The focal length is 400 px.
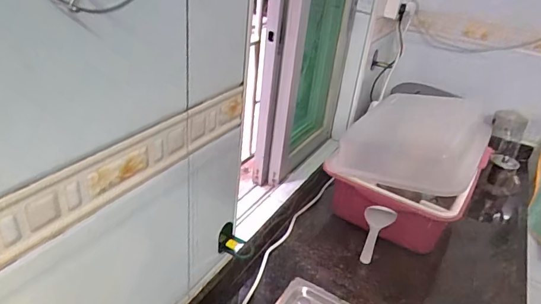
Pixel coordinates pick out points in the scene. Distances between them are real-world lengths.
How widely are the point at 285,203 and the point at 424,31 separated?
147.1 cm

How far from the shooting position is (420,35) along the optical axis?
2.08m

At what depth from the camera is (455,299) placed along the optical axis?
0.93m

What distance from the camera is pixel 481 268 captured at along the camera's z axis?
103.0 centimetres

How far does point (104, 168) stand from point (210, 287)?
444 millimetres

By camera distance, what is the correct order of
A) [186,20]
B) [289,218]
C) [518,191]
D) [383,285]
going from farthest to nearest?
[518,191]
[289,218]
[383,285]
[186,20]

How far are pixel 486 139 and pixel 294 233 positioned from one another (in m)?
0.64

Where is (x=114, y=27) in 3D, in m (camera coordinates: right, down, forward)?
(-0.160, -0.127, 0.404)

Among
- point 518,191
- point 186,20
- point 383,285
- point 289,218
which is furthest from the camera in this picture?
point 518,191

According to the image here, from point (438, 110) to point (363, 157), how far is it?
0.35 m

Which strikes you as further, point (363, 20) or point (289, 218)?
point (363, 20)

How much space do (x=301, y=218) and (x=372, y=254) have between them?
0.23 meters

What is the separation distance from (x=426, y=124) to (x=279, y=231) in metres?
0.55

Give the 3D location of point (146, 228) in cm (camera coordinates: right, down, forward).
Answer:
(-30.5, 18.7, 96.9)

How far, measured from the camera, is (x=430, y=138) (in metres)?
1.15

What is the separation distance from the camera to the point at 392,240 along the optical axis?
1.06 meters

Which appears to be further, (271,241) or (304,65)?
(304,65)

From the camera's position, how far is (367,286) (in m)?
0.95

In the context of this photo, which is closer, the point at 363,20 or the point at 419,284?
the point at 419,284

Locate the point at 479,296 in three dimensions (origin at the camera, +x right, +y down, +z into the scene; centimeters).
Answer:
(50.1, 34.6, 94.7)

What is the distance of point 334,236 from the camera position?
110.2 centimetres

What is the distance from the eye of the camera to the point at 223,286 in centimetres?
91.0

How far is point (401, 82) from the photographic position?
1.86m
